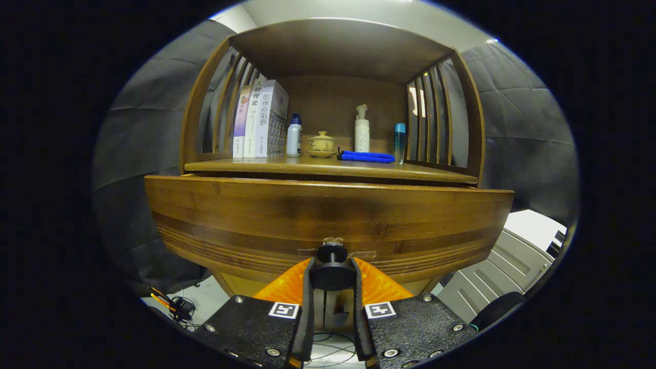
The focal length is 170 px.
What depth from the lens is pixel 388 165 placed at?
0.327 metres

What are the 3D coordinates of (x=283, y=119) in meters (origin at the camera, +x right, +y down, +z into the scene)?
(-0.156, -0.265, 0.476)

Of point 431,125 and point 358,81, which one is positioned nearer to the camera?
point 431,125

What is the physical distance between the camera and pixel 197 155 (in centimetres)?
23.5

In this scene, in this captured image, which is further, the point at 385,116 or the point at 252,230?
the point at 385,116

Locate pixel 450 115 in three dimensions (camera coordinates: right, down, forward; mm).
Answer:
(274, -203, 278)

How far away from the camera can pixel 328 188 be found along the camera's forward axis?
145mm

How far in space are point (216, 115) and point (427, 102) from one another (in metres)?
0.550

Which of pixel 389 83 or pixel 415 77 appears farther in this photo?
pixel 389 83

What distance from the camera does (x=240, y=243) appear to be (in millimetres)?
156

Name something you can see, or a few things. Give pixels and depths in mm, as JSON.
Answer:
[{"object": "brown wooden cabinet", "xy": [328, 102], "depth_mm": 504}]

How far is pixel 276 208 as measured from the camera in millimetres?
148

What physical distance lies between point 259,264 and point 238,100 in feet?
1.437

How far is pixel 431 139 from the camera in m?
0.384

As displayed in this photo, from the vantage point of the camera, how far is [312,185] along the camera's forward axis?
0.144m

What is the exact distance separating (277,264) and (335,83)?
628 millimetres

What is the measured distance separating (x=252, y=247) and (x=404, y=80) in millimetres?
697

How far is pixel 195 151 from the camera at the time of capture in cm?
22.3
